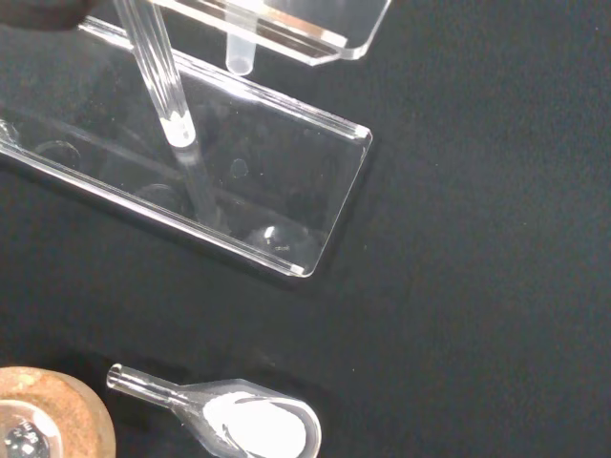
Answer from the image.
Measured from the camera, the spot at (256, 295) is 31.9 centimeters away.
From the viewpoint of this photo, the spot at (452, 365) is 31.4 centimeters away.
The camera's distance to the spot at (399, 345) comes out to 31.5 centimeters.
The camera's distance to the spot at (120, 96) is greater than its distance to the spot at (347, 405) by 4.8 centimeters.
Relative to the camera, the spot at (586, 199) sits at a depth of 34.9 centimeters.
The distance between the lens and the spot at (14, 397) is 26.7 centimeters.
